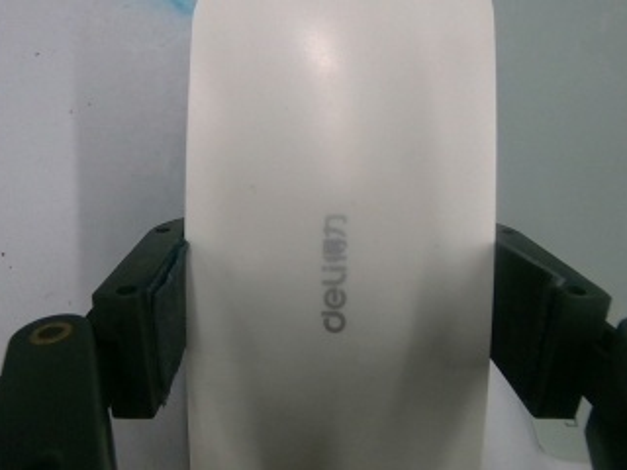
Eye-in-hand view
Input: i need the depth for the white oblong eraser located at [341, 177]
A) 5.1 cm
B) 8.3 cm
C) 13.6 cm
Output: B)
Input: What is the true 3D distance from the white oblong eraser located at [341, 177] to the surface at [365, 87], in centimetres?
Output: 1.8 cm
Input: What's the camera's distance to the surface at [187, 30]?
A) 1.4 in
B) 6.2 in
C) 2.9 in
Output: B)
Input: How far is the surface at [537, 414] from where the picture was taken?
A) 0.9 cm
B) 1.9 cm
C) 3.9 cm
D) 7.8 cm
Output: D)
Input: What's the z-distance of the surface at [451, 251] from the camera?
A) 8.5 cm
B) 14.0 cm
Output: A)
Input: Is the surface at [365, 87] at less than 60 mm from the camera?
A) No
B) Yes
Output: A)
